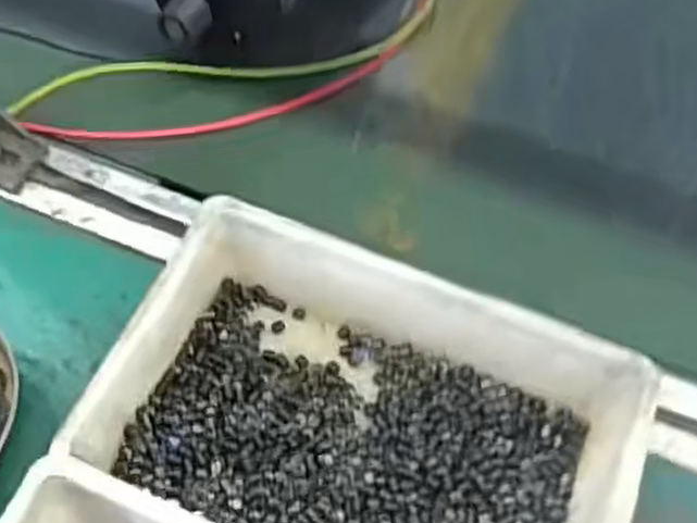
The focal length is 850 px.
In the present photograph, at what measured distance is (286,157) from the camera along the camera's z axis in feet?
1.549

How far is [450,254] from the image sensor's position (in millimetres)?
446

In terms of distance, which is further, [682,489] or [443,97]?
[443,97]

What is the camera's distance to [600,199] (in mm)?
456

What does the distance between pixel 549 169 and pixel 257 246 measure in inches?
6.85

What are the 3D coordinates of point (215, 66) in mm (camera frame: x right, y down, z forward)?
(-77, -113, 486)

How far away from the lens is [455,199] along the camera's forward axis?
0.461m

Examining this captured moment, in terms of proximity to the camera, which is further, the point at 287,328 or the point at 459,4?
the point at 459,4

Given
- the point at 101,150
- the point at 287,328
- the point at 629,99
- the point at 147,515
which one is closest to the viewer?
the point at 147,515

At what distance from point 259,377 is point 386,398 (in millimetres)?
58

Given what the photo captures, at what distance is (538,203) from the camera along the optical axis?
0.458 meters

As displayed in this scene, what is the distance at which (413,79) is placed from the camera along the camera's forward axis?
505 millimetres

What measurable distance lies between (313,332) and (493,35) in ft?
0.804

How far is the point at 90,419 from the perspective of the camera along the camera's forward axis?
33.0cm

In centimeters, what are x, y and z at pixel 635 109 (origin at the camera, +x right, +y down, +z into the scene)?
(16.8, -9.0, 52.0)

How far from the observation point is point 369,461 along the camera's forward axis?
1.204 ft

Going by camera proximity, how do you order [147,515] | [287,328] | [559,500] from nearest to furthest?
[147,515], [559,500], [287,328]

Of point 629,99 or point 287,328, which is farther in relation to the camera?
point 629,99

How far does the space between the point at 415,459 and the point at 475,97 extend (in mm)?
232

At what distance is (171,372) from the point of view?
0.379 meters

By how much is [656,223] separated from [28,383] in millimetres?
324

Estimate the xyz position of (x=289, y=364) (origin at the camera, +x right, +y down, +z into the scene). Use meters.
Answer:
(-0.028, 0.048, 0.395)

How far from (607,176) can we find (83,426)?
0.296 meters
